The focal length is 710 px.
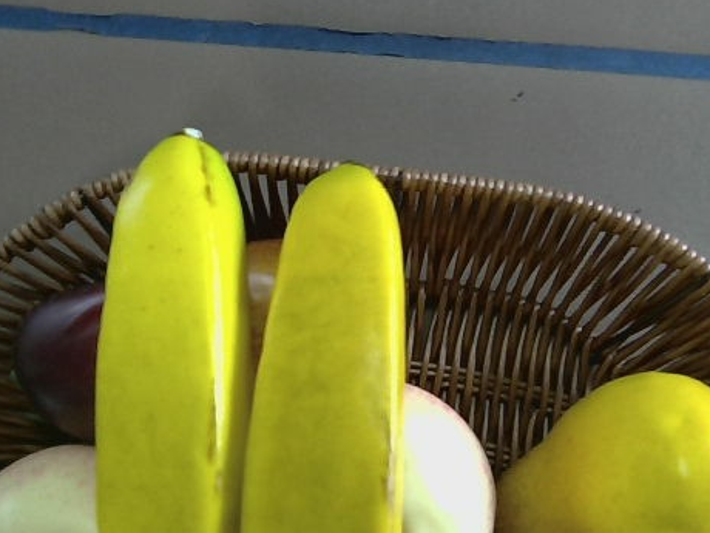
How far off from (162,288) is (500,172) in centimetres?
15.1

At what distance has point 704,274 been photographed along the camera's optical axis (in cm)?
23.2

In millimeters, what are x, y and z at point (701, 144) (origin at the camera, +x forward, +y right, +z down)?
(281, 136, -48)

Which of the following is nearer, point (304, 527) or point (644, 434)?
point (304, 527)

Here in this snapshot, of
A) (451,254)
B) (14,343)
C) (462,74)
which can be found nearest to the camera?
(14,343)

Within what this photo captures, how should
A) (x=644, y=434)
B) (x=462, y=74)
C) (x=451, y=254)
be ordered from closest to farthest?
(x=644, y=434) < (x=451, y=254) < (x=462, y=74)

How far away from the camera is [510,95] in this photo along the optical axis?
28.6 cm

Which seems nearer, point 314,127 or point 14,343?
point 14,343

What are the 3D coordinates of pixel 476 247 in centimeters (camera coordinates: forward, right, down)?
(25.7, 4.4, -0.7)

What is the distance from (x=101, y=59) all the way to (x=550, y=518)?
0.803 feet

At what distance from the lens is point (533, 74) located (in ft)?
0.941

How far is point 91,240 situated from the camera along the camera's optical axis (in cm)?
25.7

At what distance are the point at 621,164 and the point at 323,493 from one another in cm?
18.5

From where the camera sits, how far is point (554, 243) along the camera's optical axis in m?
0.247

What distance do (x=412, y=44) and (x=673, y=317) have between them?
0.145m

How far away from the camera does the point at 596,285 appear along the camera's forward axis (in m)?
0.254

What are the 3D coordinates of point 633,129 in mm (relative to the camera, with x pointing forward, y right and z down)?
(283, 110, -54)

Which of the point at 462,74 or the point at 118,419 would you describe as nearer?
the point at 118,419

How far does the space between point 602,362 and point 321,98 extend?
0.494ft

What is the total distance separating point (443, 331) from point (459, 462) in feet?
0.241

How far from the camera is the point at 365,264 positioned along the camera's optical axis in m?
0.192

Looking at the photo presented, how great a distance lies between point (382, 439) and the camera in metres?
0.170

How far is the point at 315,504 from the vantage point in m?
0.167
